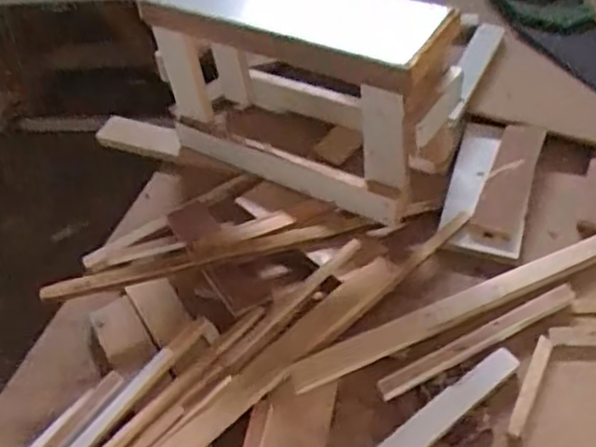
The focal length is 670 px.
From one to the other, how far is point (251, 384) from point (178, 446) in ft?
0.31

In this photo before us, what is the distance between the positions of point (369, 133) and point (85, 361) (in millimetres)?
423

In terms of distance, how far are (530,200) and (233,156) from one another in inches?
15.65

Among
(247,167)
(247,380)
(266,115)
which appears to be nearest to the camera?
(247,380)

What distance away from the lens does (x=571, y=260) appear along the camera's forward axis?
0.78 metres

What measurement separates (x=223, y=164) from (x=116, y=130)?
211mm

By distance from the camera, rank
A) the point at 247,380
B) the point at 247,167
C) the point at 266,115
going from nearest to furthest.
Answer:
the point at 247,380 → the point at 247,167 → the point at 266,115

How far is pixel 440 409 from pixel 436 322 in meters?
0.10

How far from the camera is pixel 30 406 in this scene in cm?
74.4

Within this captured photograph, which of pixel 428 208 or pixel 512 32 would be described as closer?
pixel 428 208

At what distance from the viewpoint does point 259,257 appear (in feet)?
2.67

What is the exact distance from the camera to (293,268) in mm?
816

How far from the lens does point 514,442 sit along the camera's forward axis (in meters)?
0.67

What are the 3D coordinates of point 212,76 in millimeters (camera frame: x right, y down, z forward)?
(-131, -223, 1020)

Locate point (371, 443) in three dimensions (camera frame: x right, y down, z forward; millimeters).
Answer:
(75, 226, 686)

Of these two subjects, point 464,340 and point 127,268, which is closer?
point 464,340

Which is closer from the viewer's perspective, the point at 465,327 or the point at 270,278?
the point at 465,327

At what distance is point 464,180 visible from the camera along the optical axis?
85.3 cm

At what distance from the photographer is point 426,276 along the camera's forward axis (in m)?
0.78

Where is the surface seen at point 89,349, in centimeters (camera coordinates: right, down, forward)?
(-24.7, 15.0, 79.6)

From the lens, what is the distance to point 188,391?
71.1 cm

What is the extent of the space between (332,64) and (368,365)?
0.34m

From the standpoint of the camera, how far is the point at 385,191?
0.81 m
